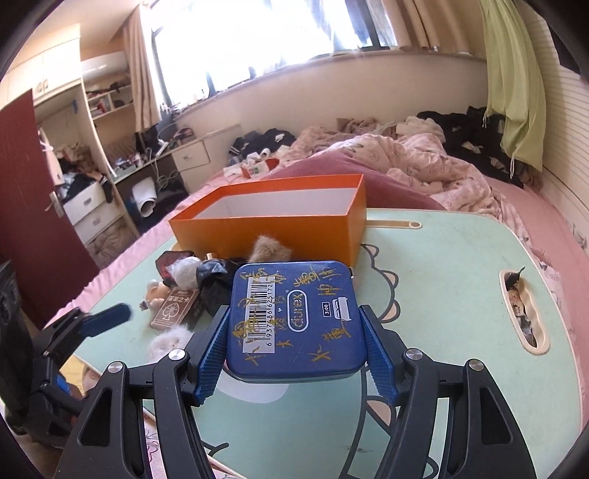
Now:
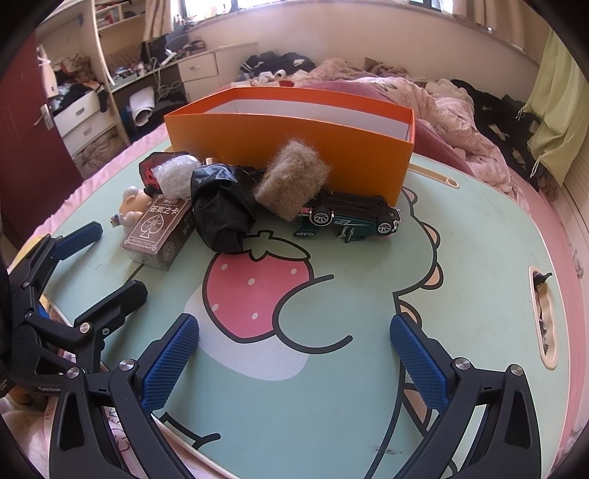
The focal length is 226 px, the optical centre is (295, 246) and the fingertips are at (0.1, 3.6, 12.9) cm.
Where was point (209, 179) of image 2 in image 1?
[208, 272]
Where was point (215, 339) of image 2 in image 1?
[222, 379]
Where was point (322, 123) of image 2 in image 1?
[280, 217]
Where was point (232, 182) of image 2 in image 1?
[224, 273]
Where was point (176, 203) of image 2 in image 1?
[187, 294]
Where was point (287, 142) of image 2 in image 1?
[257, 238]
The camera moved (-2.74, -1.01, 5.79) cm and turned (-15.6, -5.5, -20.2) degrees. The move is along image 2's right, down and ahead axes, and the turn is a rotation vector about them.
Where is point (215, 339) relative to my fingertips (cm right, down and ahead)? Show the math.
Same point in image 1: (222, 379)
Lens distortion: too large to triangulate
Estimated depth ≈ 11.2 cm
Right of the camera ≈ -4.4 cm
Down from the camera ≈ 5.1 cm
From the fingertips = (right, down, depth) - fingertips = (-4.4, 5.1, 11.2) - (0.1, 3.6, 12.9) = (-4.5, 1.5, -1.7) cm
Would closing now pinch that exact spot? maybe
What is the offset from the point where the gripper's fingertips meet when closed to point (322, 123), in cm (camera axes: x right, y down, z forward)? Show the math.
Same point in image 1: (280, 217)
Lens distortion: too large to triangulate
Estimated depth ≈ 13.0 cm
Right of the camera ≈ 1.8 cm
Down from the camera ≈ -8.0 cm
From the fingertips = (right, down, depth) - fingertips = (1.8, -8.0, 13.0) - (0.1, 3.6, 12.9) = (1.7, -11.6, 0.1) cm
Would closing now pinch that exact spot? no
